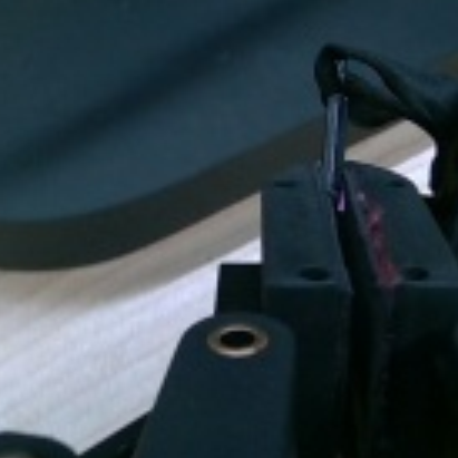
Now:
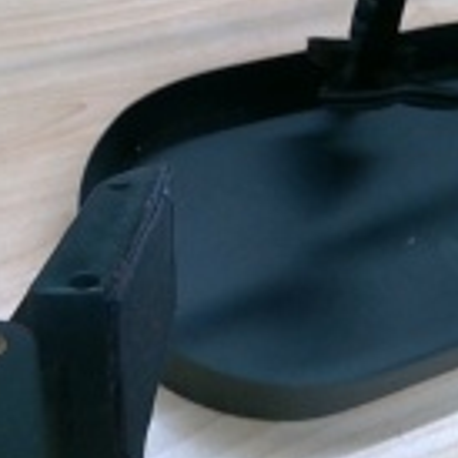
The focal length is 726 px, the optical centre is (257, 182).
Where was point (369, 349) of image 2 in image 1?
[174, 177]
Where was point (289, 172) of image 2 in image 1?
[82, 7]
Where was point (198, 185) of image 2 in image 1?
out of view
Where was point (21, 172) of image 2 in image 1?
out of view
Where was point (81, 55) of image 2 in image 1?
out of view
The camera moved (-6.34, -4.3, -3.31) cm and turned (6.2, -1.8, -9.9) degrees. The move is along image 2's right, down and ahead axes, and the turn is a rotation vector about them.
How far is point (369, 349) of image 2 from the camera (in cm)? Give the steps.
Match in image 1: (174, 177)
Lens distortion: small
With the camera's turn undone = (174, 177) rotated by (-6.2, 1.8, 9.9) degrees = (192, 243)
Shift in x = 192 - 369 = -177 px
Pixels from centre = 192 - 257 = -65 px
Depth = (focal length · move right - pixels from centre · move ahead) / shift = (726 · (-6.34) - (-65) · (-3.31)) / (-177) = (-4602.84 - 215.15) / (-177) = -4817.99 / (-177) = 27.2 cm
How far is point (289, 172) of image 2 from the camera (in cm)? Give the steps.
Match in image 1: (82, 7)
Lens distortion: small
With the camera's turn undone = (82, 7) rotated by (-6.2, 1.8, 9.9) degrees = (134, 64)
Shift in x = 134 - 289 = -155 px
Pixels from centre = 134 - 257 = -123 px
Depth = (focal length · move right - pixels from centre · move ahead) / shift = (726 · (-6.34) - (-123) · (-3.31)) / (-155) = (-4602.84 - 407.13) / (-155) = -5009.97 / (-155) = 32.3 cm
